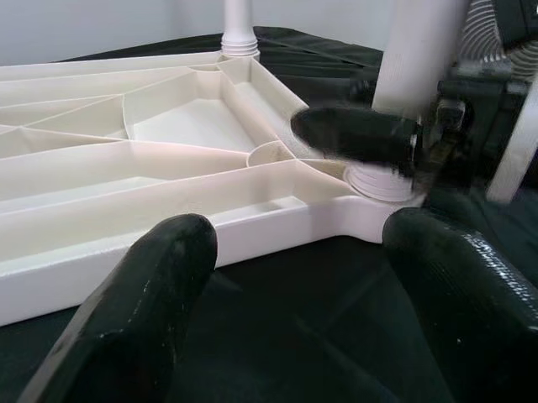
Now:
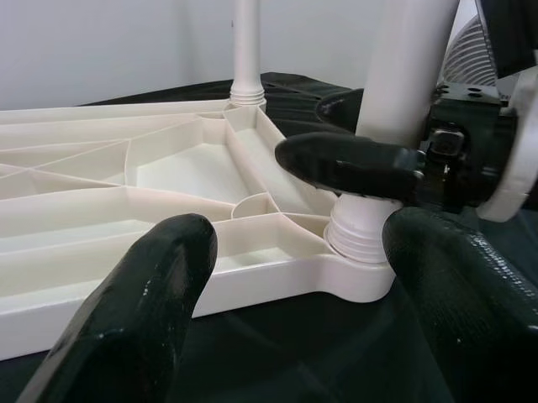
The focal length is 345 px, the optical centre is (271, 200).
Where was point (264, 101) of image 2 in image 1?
[257, 52]
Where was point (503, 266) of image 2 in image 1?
on the gripper
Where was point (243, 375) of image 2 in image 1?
[272, 318]
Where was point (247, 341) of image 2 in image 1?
[271, 286]
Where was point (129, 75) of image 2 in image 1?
[110, 28]
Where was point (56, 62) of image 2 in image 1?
[28, 13]
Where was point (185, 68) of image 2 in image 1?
[169, 21]
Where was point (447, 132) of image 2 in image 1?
moved
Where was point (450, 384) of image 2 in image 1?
on the gripper
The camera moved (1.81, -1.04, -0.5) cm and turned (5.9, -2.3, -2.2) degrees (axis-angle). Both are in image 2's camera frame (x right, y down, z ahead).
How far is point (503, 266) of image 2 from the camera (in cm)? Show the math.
Match in image 1: it moves with the camera, so can't triangulate
Depth ≈ 6.5 cm
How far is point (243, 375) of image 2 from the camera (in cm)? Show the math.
Match in image 1: (272, 318)
Lens distortion: small
Corrected for the turn = (272, 318) rotated by (-5.9, 2.3, 2.2) degrees = (281, 360)
Parallax in x = 281 − 243 = 38 px
Pixels from centre = 281 − 271 = 10 px
Depth = (focal length × move right − pixels from centre × move ahead) / parallax = (345 × 1.81 − 10 × (-0.5)) / 38 = (624.45 − (-5)) / 38 = 629.45 / 38 = 16.6 cm
